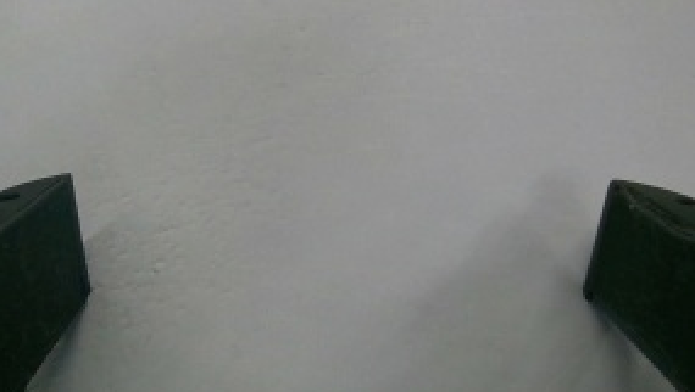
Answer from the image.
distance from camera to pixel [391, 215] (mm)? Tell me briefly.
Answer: Looks like 106 millimetres.
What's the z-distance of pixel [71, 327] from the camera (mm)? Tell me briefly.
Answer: About 88 millimetres from the camera.
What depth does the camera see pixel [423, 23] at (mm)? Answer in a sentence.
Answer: Its depth is about 130 millimetres.
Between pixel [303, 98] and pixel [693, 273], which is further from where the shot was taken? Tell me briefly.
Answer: Probably pixel [303, 98].
